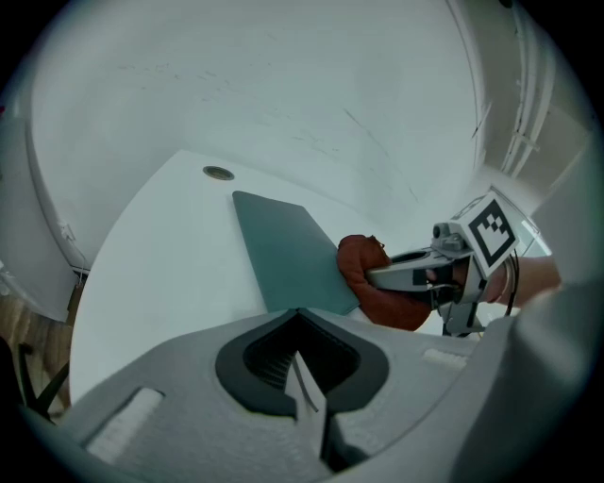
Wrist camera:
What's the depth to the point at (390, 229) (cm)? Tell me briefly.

From the viewpoint of this photo, the point at (390, 229) is 109.3 cm away.

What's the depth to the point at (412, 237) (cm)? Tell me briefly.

From the viewpoint of this photo, the point at (412, 237) is 153.4 cm away.

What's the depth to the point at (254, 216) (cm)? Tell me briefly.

From the viewpoint of this photo, the point at (254, 216) is 18.2 cm away.

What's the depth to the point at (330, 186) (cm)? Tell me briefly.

From the viewpoint of this photo, the point at (330, 186) is 57.3 cm away.

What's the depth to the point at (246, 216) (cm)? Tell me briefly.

From the viewpoint of this photo, the point at (246, 216) is 17.5 cm away.

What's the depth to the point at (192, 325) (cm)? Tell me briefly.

From the viewpoint of this photo, the point at (192, 325) is 7.7 cm away.

